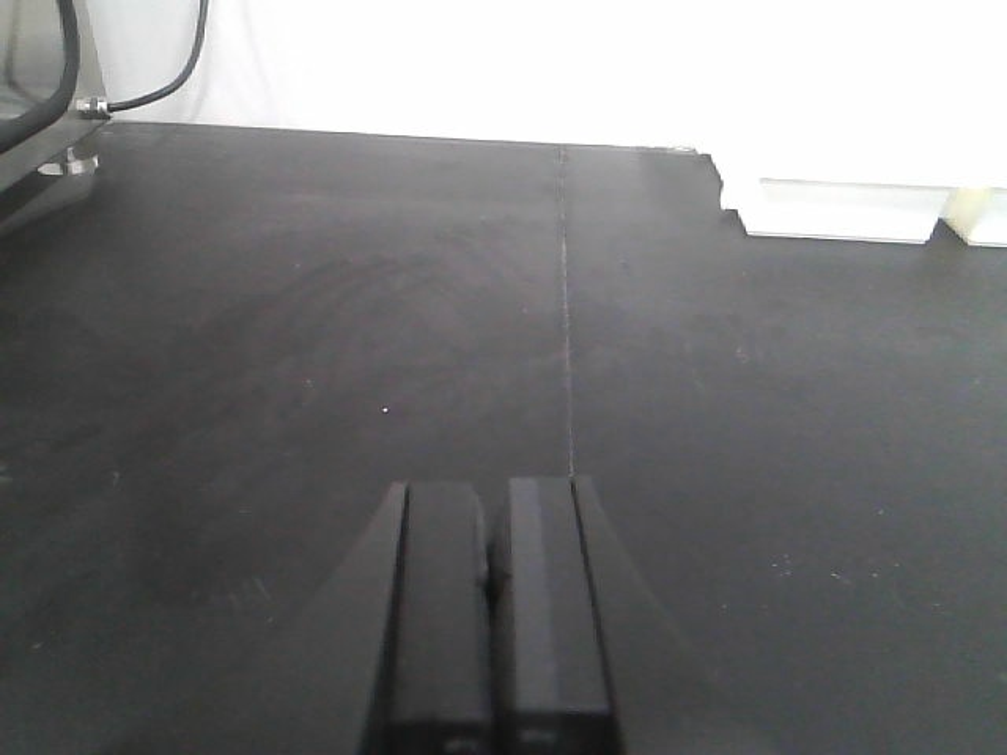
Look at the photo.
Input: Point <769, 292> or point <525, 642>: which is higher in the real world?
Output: point <525, 642>
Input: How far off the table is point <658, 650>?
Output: approx. 6.9 inches
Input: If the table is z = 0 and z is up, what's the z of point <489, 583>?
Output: approx. 6.5 inches
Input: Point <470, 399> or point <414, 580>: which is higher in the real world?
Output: point <414, 580>
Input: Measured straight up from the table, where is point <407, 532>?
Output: approx. 6.5 inches
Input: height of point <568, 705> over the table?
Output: approx. 6.9 inches
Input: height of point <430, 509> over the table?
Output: approx. 6.5 inches
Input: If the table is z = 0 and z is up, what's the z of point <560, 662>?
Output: approx. 6.8 inches
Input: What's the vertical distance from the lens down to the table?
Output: approx. 9.5 inches
